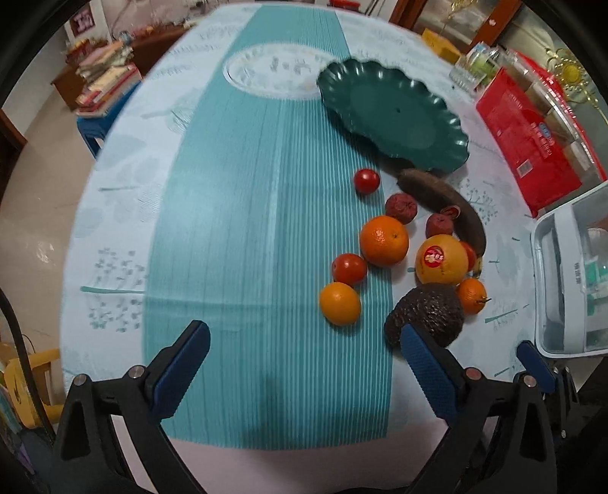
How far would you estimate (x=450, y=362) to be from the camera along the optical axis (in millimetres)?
72

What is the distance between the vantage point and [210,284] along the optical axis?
18.8cm

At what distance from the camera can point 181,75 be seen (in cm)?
25.1

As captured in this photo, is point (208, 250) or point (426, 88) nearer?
point (208, 250)

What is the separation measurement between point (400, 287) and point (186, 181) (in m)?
0.24

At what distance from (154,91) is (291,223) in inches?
12.50

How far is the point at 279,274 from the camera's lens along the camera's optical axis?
7.85 inches

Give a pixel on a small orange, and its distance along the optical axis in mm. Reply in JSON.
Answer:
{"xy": [339, 303], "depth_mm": 175}

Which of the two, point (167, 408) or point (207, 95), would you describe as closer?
point (167, 408)

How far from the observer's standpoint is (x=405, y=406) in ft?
0.60

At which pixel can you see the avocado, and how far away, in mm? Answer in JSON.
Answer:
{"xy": [428, 315], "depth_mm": 157}

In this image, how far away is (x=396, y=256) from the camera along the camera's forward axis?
0.612 ft

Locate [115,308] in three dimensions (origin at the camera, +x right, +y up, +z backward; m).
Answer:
(-0.179, -0.049, -0.167)

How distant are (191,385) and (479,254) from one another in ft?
1.10

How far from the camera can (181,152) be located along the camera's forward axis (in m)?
0.22

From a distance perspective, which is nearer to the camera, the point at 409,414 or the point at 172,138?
the point at 409,414

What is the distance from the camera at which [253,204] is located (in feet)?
0.69

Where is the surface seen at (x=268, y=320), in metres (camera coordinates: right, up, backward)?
(-0.028, -0.052, -0.189)

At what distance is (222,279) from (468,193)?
1.089 feet
